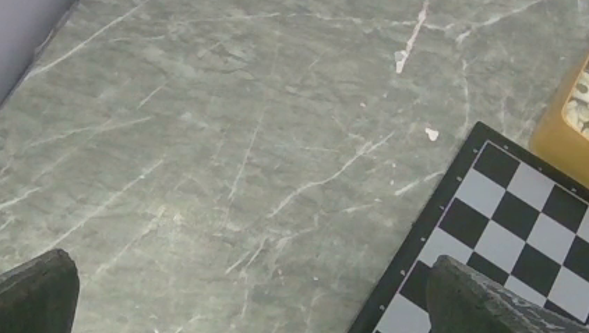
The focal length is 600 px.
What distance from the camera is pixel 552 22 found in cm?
60.0

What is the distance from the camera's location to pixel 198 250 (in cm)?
43.6

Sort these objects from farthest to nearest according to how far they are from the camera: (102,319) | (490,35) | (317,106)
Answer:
(490,35)
(317,106)
(102,319)

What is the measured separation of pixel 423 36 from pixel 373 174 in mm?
158

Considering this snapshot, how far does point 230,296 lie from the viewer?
0.42 metres

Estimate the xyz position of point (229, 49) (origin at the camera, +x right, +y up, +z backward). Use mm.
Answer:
(-56, 101, -523)

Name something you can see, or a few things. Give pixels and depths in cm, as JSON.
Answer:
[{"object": "table", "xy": [244, 63], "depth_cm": 52.0}]

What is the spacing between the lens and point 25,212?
16.88 inches

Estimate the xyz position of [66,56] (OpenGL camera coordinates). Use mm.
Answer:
(-189, 91, -494)

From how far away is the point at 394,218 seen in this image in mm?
473

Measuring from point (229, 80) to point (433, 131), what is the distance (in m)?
0.18

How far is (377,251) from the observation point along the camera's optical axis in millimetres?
459

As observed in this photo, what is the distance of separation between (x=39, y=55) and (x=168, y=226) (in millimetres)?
188

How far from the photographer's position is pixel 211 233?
44.4 centimetres

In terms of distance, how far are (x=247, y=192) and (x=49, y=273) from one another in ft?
1.10

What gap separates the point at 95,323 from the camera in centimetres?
40.1

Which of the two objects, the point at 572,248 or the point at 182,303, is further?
the point at 572,248

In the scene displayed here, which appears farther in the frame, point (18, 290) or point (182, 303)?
point (182, 303)
